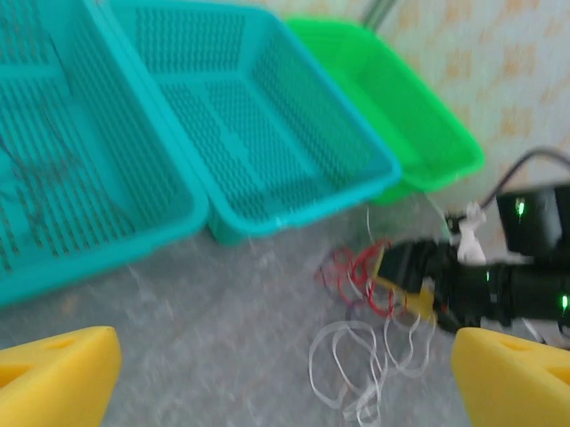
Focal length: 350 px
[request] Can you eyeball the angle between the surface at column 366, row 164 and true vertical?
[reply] 12°.
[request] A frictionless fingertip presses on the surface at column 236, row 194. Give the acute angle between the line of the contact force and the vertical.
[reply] 1°.
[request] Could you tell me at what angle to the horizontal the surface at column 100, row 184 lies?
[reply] 3°.
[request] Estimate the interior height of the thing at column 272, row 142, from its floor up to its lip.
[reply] 0.103 m.
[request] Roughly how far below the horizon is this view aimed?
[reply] 48°.
